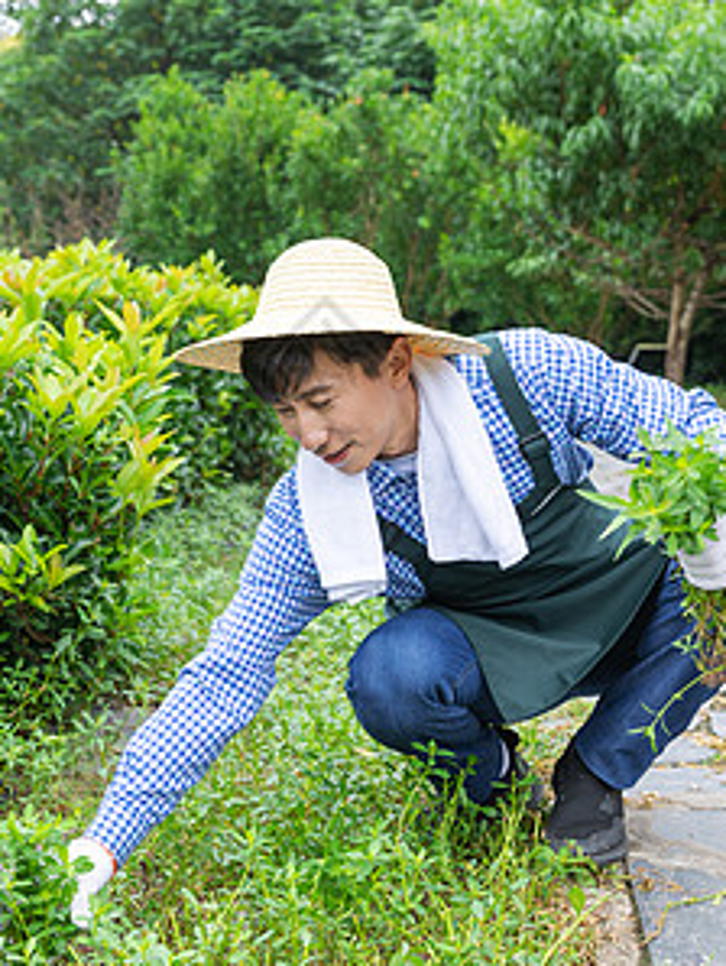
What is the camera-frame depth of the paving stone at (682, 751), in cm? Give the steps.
Edge pixels: (656, 757), (715, 753)
Real size parallel to the image plane ≈ 16.8 cm
Apparent size = √((715 − 656)² + (757 − 753)²) = 59 px
Focal length ≈ 1250 px
Depth = focal length × real size ÷ apparent size = 1250 × 16.8 ÷ 59 = 355.9 cm
